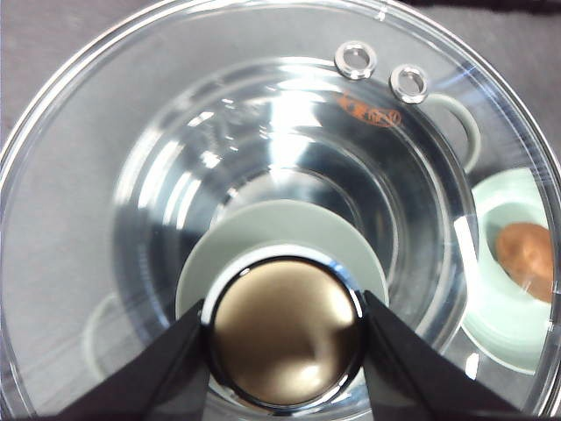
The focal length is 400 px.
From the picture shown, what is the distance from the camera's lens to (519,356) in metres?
0.398

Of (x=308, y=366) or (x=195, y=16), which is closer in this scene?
(x=308, y=366)

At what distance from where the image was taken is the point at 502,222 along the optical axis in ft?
1.381

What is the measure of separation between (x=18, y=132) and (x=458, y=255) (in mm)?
258

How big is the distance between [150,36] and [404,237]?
9.91 inches

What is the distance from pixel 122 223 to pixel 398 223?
216 millimetres

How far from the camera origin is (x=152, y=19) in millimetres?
149

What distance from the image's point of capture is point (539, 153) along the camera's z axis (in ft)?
0.533

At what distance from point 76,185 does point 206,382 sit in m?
0.351

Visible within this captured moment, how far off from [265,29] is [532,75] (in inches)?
12.01

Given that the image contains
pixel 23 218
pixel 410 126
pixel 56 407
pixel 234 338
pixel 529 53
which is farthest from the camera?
pixel 529 53

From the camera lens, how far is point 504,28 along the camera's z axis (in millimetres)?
460

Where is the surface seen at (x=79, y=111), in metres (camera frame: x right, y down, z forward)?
(-0.214, -0.099, 0.403)

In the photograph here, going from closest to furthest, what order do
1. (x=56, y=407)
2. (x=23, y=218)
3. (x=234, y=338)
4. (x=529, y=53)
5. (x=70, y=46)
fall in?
(x=234, y=338), (x=56, y=407), (x=23, y=218), (x=70, y=46), (x=529, y=53)

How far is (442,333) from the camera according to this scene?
10.41 inches

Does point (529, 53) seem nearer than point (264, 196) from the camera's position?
No

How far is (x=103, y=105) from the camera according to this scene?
0.406m

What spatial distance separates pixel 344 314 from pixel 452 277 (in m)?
0.197

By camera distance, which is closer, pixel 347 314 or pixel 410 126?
pixel 347 314

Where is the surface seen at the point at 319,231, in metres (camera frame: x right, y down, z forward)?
(0.009, 0.007, 0.124)

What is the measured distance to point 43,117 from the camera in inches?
5.91

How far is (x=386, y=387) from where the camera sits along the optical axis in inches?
3.43

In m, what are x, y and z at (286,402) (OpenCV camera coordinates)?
(-0.001, 0.049, 0.103)
